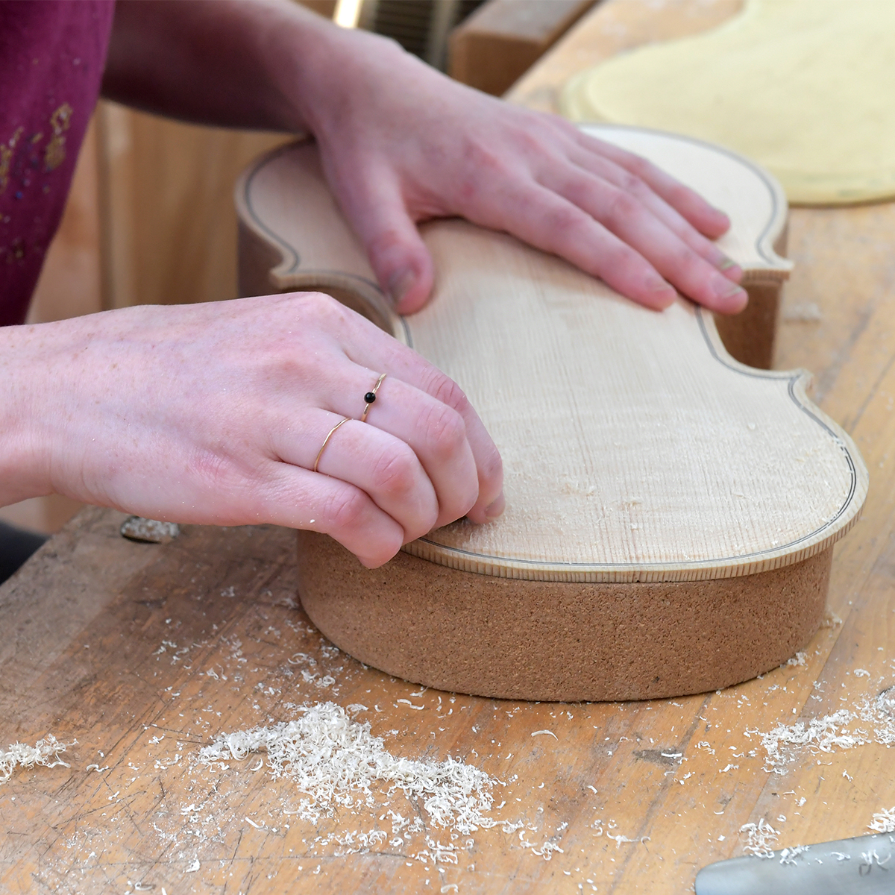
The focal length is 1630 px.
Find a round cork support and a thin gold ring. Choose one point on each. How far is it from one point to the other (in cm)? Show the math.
Round cork support: at (559, 625), depth: about 53.4 cm
Thin gold ring: at (327, 440), depth: about 50.9 cm
Difference in the image plane: about 9.5 cm
Depth difference = 53.4 - 50.9 = 2.5 cm
Straight-line distance = sqrt(difference in the image plane^2 + depth difference^2) = sqrt(9.5^2 + 2.5^2) = 9.8 cm
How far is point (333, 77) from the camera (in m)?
0.737
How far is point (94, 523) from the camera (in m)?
0.626
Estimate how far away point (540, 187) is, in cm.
70.2
